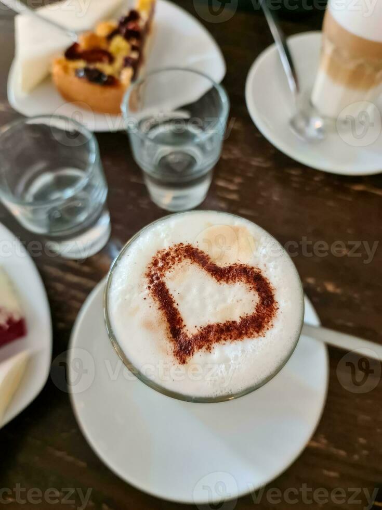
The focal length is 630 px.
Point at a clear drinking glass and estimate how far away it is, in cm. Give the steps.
Location: (175, 133)
Edges: (173, 67), (179, 210)
Apparent size = √((179 - 173)² + (210 - 67)²) = 143 px
Real size ≈ 8.7 cm
Depth = focal length · real size / apparent size = 630 · 8.7 / 143 = 38.3 cm
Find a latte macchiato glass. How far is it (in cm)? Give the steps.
Location: (204, 306)
Edges: (106, 290), (302, 320)
Apparent size = √((302 - 106)² + (320 - 290)²) = 198 px
Real size ≈ 9.0 cm
Depth = focal length · real size / apparent size = 630 · 9.0 / 198 = 28.6 cm
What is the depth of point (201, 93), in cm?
38.7
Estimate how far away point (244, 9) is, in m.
0.448
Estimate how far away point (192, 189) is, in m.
0.380
